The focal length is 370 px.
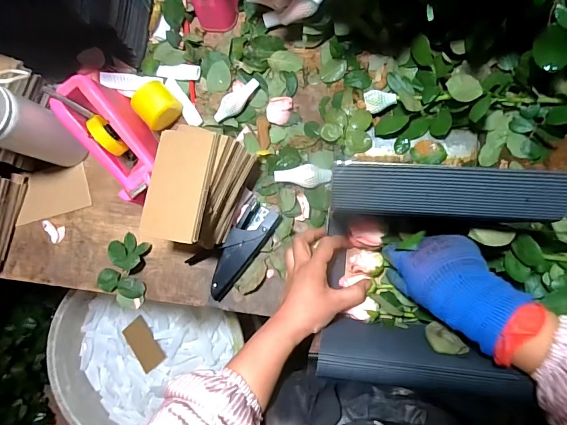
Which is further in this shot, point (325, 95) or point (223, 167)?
point (325, 95)

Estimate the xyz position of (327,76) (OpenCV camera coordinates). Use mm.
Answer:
(66, -204, 556)

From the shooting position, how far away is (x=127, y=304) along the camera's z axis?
0.58 metres

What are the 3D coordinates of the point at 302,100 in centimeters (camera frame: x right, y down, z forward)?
(2.9, -17.1, 56.7)

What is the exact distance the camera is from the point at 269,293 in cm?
55.9

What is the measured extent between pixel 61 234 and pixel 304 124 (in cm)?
42.4

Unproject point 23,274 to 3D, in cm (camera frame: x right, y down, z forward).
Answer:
(-41.4, 9.9, 59.8)

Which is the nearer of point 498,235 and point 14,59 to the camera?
point 498,235

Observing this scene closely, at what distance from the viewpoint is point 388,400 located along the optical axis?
15.21 inches

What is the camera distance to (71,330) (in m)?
1.09

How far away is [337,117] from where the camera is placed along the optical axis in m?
0.54

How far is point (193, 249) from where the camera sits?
0.56 meters

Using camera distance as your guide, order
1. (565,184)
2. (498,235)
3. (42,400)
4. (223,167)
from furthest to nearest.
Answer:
1. (42,400)
2. (223,167)
3. (498,235)
4. (565,184)

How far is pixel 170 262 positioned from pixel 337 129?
321 millimetres

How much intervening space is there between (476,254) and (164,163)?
38.0 cm

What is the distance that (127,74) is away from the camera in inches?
22.58

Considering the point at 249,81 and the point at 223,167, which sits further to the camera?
the point at 249,81

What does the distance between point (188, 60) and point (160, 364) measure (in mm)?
803

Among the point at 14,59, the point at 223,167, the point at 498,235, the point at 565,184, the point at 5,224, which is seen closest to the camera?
the point at 565,184

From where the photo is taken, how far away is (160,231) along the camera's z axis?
0.47 m

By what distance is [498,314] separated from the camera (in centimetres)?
35.0

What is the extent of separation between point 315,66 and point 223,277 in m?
0.34

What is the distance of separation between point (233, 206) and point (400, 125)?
0.847 ft
